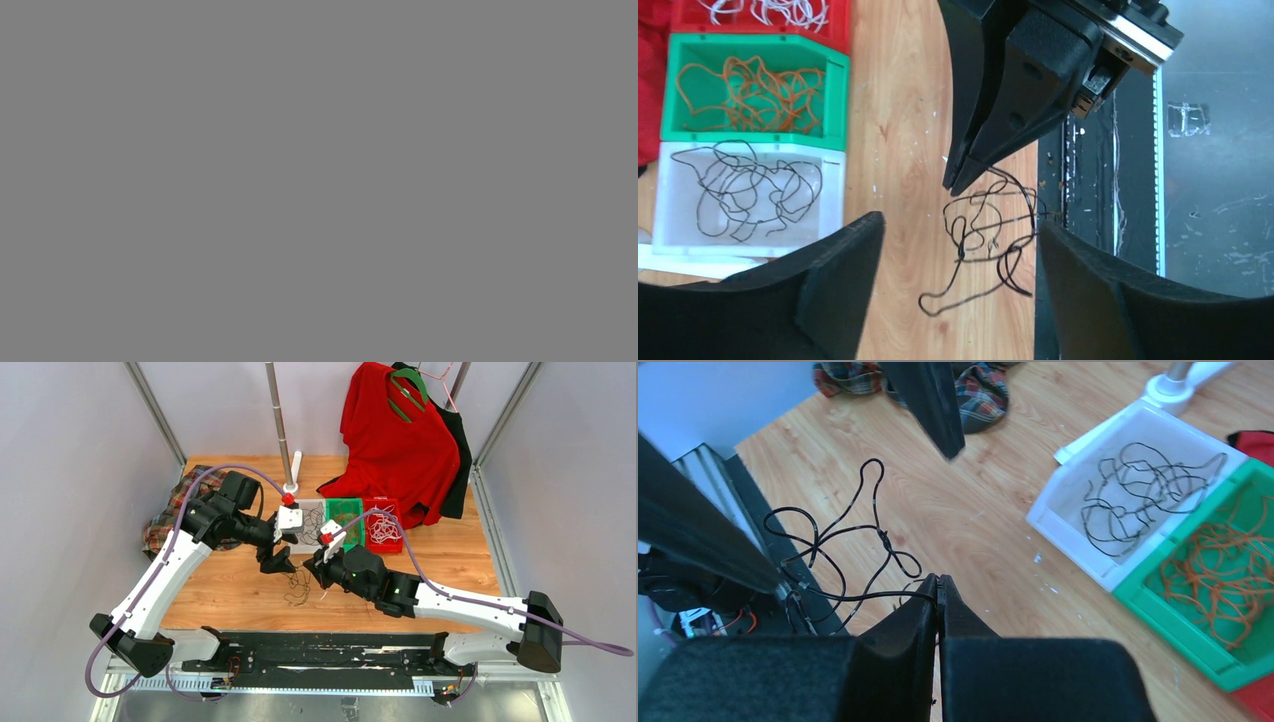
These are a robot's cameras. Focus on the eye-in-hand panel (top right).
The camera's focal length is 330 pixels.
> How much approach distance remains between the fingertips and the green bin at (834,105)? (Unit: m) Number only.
0.24
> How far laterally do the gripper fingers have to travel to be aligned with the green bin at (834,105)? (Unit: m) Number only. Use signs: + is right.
-0.16
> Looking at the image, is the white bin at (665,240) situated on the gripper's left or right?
left
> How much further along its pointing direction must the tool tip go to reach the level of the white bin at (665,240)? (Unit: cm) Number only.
8
